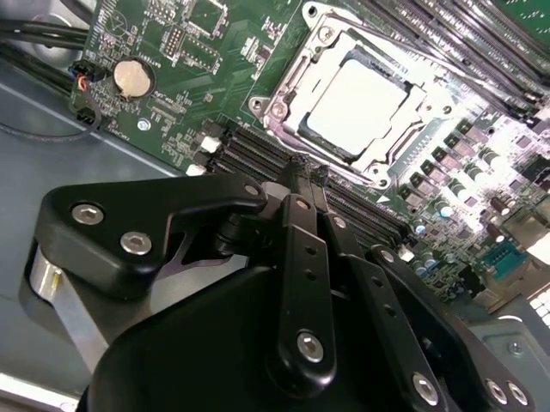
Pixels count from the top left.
nearest to cam (the coin battery at (132, 77)|point (413, 390)): Point (413, 390)
range delta point (13, 297) minus point (73, 276): 1.5 inches
the cpu cover at (424, 102) distance from the coin battery at (132, 77): 6.3 inches
point (481, 83) to point (88, 354) depth separation: 4.6 inches
